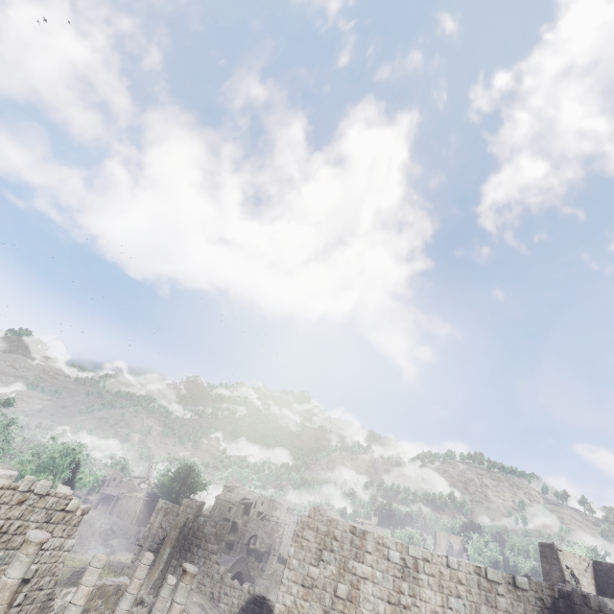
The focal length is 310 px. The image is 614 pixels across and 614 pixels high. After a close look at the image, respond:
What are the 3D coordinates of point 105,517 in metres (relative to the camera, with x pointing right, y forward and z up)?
(-37.62, 57.19, -39.23)

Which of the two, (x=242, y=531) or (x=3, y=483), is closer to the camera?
(x=3, y=483)

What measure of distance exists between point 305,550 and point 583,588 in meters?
33.5

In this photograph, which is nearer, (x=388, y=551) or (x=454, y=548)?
(x=388, y=551)

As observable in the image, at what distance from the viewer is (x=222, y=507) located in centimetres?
6406

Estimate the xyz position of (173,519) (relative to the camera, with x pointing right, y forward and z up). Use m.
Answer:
(-13.32, 30.56, -21.15)

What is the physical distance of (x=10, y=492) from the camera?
10297 mm

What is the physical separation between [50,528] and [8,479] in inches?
117

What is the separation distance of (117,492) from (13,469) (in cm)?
5365

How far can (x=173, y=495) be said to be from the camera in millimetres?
63844

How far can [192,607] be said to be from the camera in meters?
18.4

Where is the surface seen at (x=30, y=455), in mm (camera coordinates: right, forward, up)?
(-23736, 26328, -12712)

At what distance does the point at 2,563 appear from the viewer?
10398mm

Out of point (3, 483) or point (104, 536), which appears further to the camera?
point (104, 536)

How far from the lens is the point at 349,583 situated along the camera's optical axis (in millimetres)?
12281

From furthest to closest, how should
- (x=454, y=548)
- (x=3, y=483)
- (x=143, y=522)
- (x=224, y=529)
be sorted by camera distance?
(x=454, y=548) → (x=143, y=522) → (x=224, y=529) → (x=3, y=483)

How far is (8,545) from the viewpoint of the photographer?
34.4 ft

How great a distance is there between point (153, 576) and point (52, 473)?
15.2m

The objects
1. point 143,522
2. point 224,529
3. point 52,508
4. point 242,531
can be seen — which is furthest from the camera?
point 143,522

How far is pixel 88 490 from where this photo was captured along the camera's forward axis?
67.4 m

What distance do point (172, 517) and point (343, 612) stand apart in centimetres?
2577

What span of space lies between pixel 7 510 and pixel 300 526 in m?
10.5

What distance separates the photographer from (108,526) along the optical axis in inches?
2146
